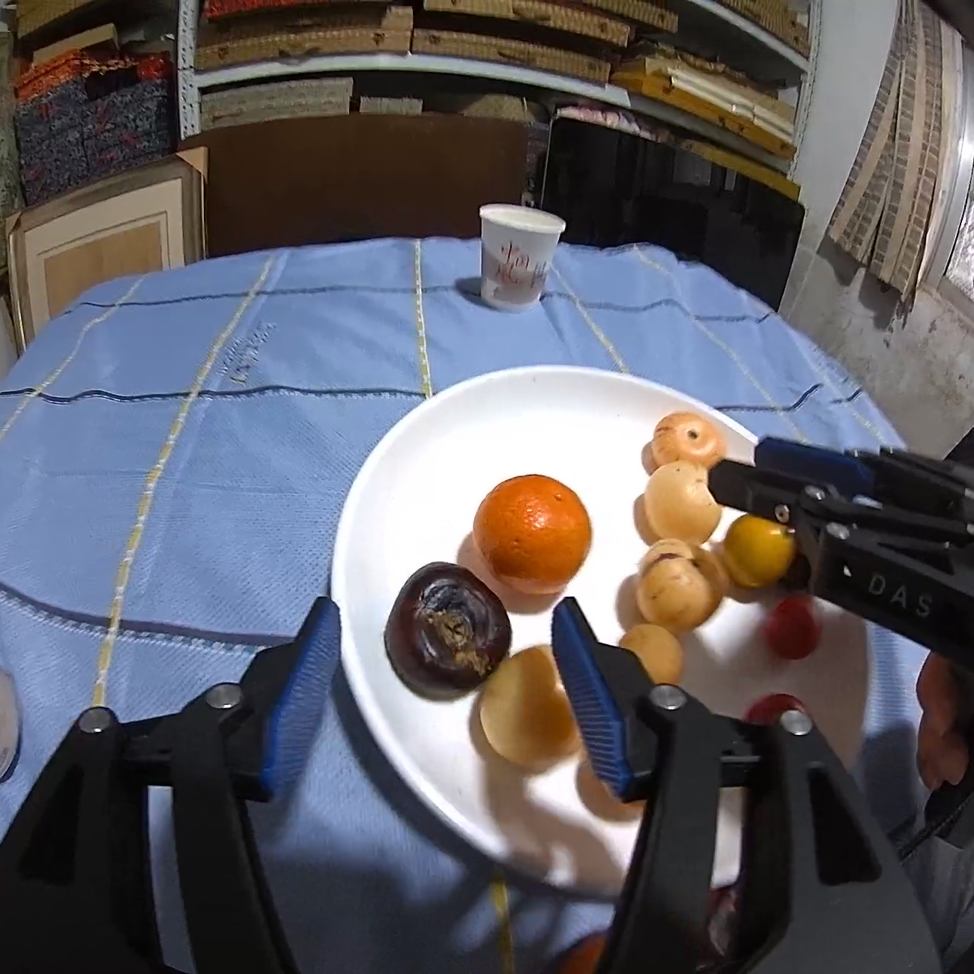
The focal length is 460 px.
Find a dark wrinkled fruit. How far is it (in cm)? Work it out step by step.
Pixel: (449, 634)
Edges: (401, 680), (485, 586)
Apparent size = sqrt((485 - 401)**2 + (680 - 586)**2) = 126 px
True size ~ 4.3 cm
Depth = focal length * true size / apparent size = 460 * 4.3 / 126 = 15.7 cm
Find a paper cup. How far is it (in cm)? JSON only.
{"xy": [519, 238], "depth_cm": 32.2}
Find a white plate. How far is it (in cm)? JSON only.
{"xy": [582, 428], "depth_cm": 25.0}
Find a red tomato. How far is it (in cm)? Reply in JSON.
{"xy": [790, 630], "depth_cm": 15.6}
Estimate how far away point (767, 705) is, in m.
0.13
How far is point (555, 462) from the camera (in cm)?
23.8
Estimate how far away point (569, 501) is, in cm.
16.9
